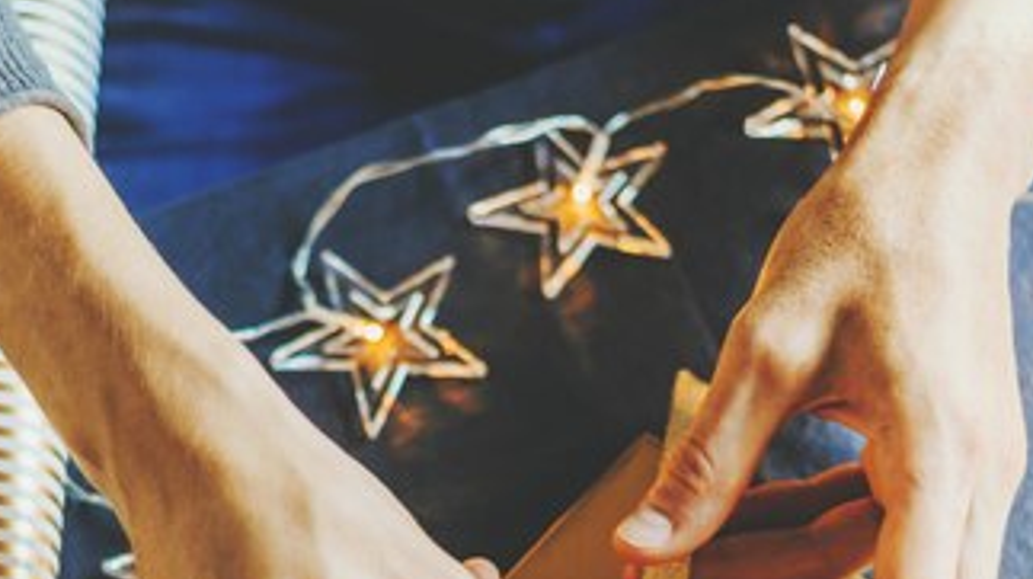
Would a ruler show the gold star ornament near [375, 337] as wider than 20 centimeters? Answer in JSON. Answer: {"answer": false}
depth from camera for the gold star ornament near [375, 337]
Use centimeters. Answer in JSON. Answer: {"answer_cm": 91.9}
